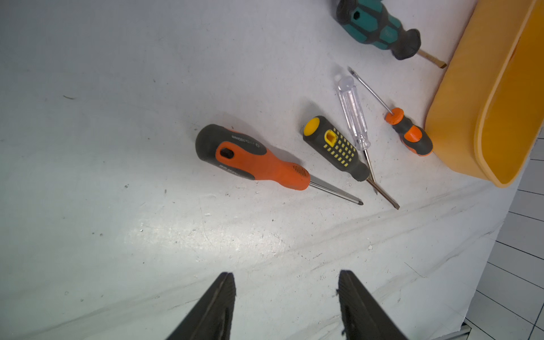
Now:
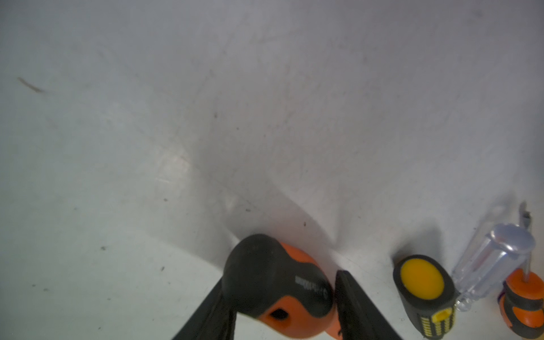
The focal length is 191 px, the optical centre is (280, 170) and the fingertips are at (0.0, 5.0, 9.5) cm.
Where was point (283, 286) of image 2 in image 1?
[223, 138]
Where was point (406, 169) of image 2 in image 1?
[264, 72]
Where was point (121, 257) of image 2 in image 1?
[138, 189]
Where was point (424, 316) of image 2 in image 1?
[323, 144]
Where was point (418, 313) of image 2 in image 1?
[318, 144]
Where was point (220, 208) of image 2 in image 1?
[180, 133]
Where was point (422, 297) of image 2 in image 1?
[313, 133]
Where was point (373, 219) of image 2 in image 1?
[269, 109]
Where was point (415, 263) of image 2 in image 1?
[308, 123]
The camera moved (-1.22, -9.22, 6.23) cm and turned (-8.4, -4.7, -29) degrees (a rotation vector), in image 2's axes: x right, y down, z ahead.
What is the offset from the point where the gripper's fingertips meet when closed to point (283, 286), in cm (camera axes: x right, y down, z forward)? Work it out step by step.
Same point in image 1: (223, 138)
Lens distortion: small
Corrected for the turn = (223, 138) rotated by (8.4, 4.7, 29) degrees = (267, 89)
Shift in y = 89 - 286 = -197 px
Pixels from centre = 89 - 170 = -81 px
Depth = (focal length * move down - pixels from centre * move ahead) / shift = (191 * (-9.22) - (-81) * 6.23) / (-197) = (-1761.02 - (-504.63)) / (-197) = -1256.39 / (-197) = 6.4 cm
Right of the camera: about 0.1 cm
Down from the camera: about 3.6 cm
Offset = (right, down, depth) - fingertips = (0.1, 3.6, 6.4) - (0.0, 5.0, 9.5) = (0.1, -1.4, -3.1) cm
Would closing now pinch that exact spot? no
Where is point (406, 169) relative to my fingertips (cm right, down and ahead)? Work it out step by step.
Same point in image 1: (264, 72)
Lens distortion: small, but non-square pixels can throw off triangulation
Depth: about 8.4 cm
Right of the camera = (x - centre x) * depth / focal length = (406 - 280) * 8.4 / 191 = 5.5 cm
Down from the camera = (y - centre y) * depth / focal length = (169 - 170) * 8.4 / 191 = 0.0 cm
Offset = (right, down, depth) - fingertips = (5.5, 0.0, 8.4) - (0.0, 5.0, 9.5) = (5.5, -5.0, -1.1) cm
Would closing now pinch that exact spot? no
